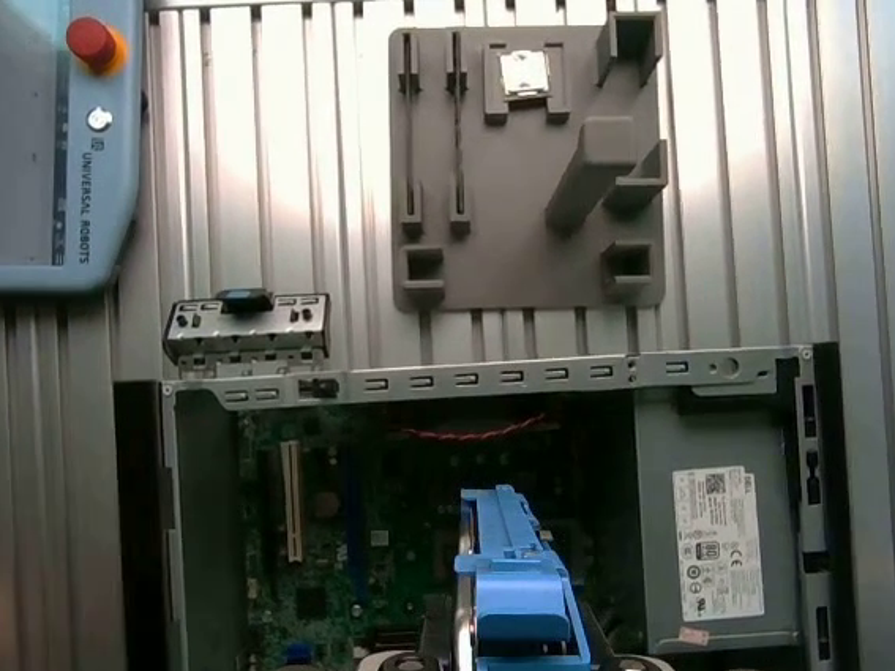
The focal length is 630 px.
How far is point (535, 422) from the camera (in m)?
0.455
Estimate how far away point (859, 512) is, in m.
0.478
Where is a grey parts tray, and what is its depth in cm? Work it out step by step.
Pixel: (529, 150)
Opposite edges: (391, 164), (666, 158)
Size in the image = √((666 − 391)² + (164 − 158)²) = 275 px
Physical size ≈ 20.2 cm
Depth = focal length × physical size ÷ size in the image = 630 × 20.2 ÷ 275 = 46.3 cm
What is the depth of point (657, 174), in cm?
44.4
